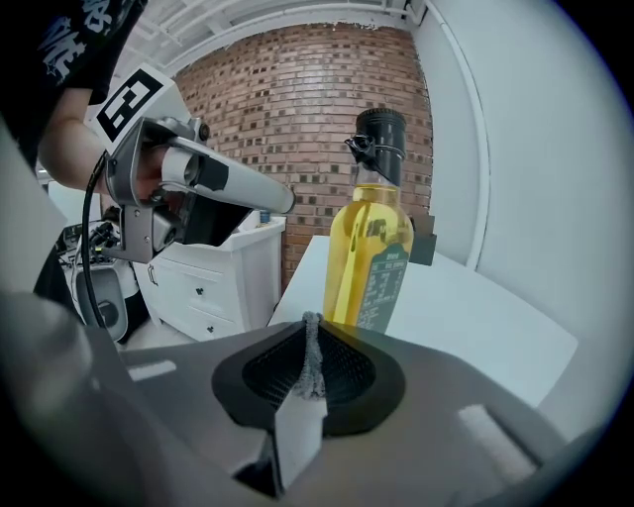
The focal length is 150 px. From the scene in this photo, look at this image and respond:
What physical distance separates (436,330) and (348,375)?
0.175 m

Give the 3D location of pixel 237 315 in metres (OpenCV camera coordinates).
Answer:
(-0.299, 0.256, 0.510)

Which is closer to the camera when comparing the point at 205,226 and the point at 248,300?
the point at 205,226

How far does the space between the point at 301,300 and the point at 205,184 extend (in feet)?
0.674

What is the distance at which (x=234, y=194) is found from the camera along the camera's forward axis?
0.270 ft

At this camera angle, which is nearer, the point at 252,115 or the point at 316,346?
the point at 316,346

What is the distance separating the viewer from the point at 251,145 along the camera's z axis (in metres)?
0.741

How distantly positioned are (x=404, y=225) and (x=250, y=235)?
19.70 inches

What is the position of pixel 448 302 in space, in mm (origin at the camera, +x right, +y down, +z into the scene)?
(245, 99, 213)

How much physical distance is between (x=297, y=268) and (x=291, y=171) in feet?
2.055

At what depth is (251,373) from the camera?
5.2 centimetres

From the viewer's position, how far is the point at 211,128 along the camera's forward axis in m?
0.732

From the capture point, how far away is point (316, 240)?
25.88 inches

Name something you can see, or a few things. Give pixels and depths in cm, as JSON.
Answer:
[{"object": "fuzzy grey strip", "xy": [312, 356], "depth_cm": 9.6}]

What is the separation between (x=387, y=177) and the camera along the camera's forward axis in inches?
2.93

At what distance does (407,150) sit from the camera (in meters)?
0.635

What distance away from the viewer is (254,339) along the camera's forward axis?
0.236 ft

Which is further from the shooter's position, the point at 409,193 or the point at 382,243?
the point at 409,193
